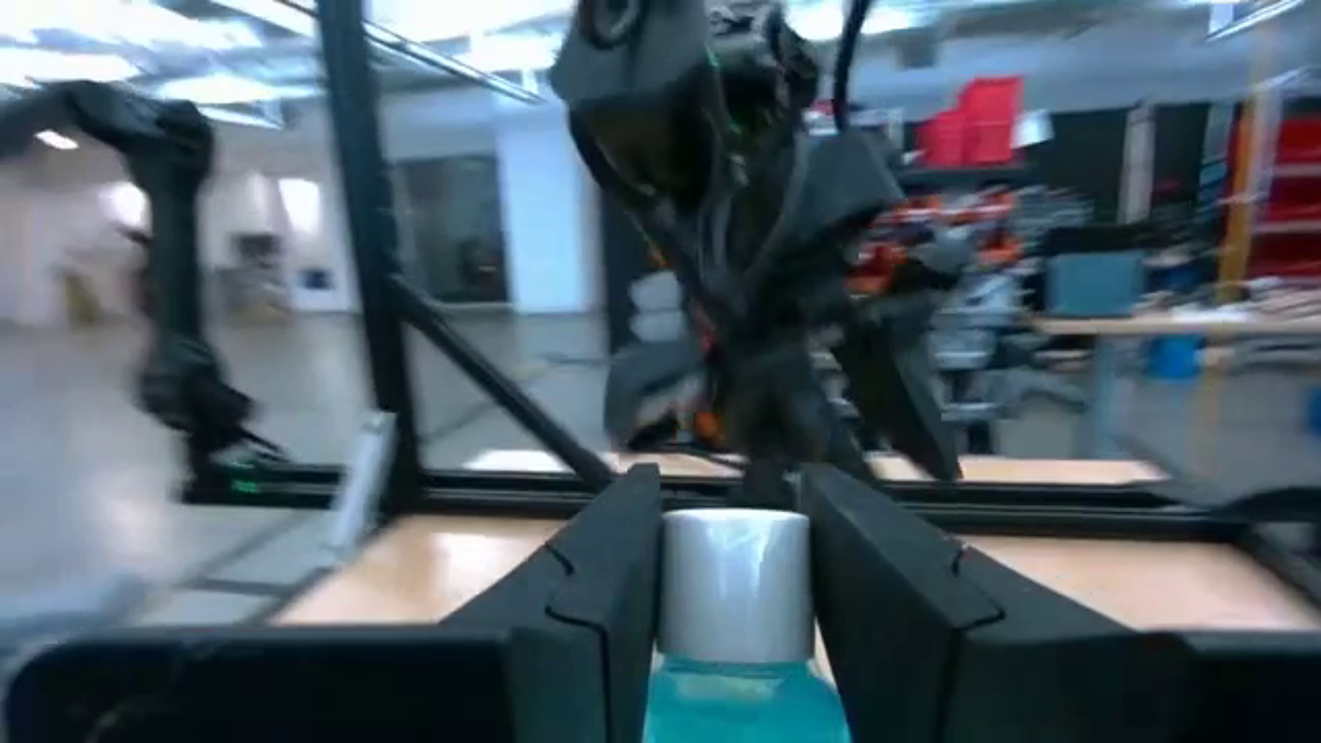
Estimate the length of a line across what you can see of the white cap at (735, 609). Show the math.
Actual size ≈ 1.9 cm
Edges: (735, 510), (735, 663)
Size in pixels = 663 - 510 = 153 px
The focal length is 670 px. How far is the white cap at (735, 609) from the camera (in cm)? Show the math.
Depth = focal length · actual size / size in pixels = 670 · 1.9 / 153 = 8.3 cm
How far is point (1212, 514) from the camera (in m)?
0.530
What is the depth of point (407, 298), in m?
0.621
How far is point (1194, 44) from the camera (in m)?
3.811
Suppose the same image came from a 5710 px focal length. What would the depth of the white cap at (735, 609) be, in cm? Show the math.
Depth = focal length · actual size / size in pixels = 5710 · 1.9 / 153 = 70.9 cm
